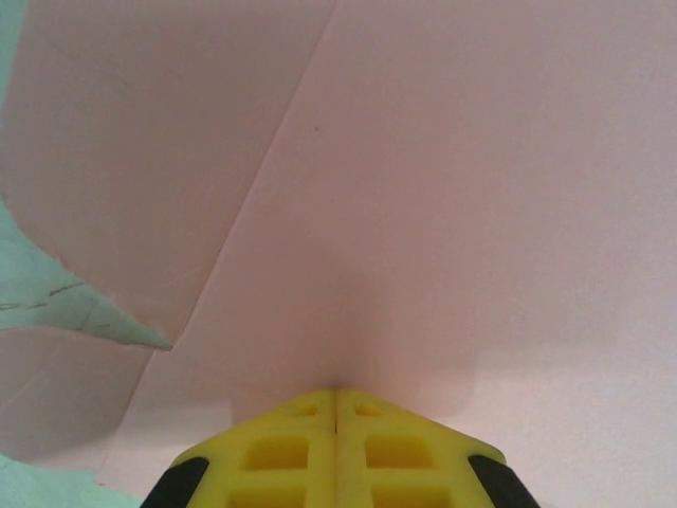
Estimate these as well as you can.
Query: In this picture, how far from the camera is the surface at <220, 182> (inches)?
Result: About 3.0 in.
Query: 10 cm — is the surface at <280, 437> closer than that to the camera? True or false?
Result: True.
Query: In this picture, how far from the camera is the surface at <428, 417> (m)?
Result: About 0.099 m.
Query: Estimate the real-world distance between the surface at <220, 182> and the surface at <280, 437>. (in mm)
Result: About 47 mm.
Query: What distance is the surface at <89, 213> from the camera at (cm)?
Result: About 7.6 cm.
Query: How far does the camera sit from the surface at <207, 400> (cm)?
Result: About 9.0 cm.
